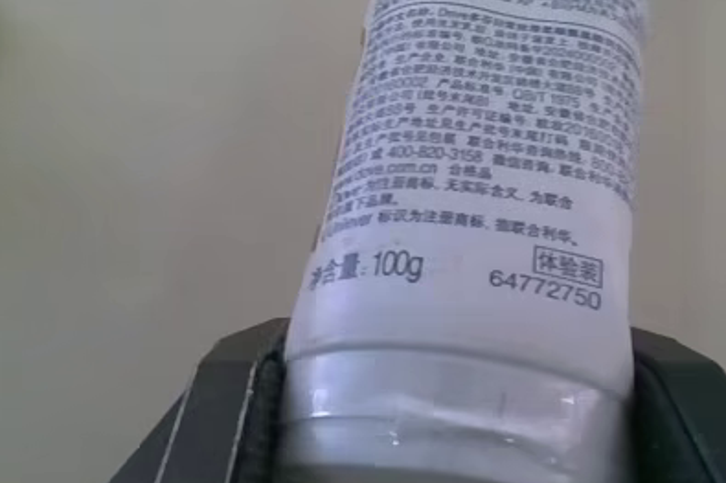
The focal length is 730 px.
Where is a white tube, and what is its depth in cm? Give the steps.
Location: (495, 173)
Endpoints: (327, 200), (630, 211)
Apparent size = sqrt((630 - 327)**2 + (211 - 200)**2) = 303 px
Actual size ~ 3.6 cm
Depth = focal length * actual size / apparent size = 730 * 3.6 / 303 = 8.7 cm
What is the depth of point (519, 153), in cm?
8.5
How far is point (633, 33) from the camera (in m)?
0.104
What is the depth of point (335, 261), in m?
0.082
